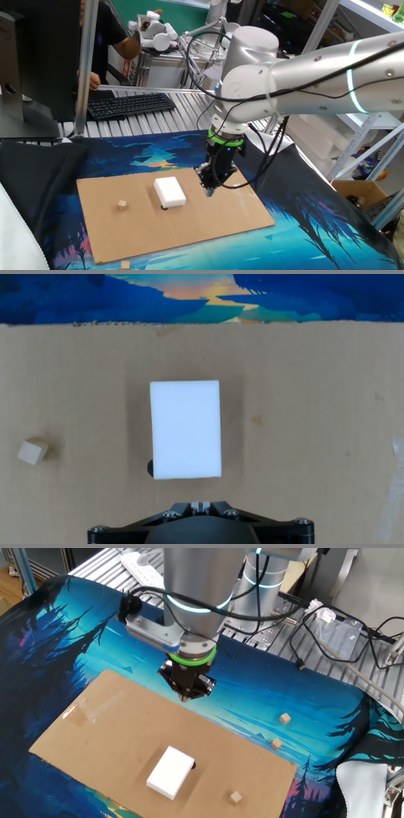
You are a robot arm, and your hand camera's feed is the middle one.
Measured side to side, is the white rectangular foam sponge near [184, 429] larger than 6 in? no
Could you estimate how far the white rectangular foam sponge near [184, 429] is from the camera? around 34.8 cm
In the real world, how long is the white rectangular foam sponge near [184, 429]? around 9.8 cm
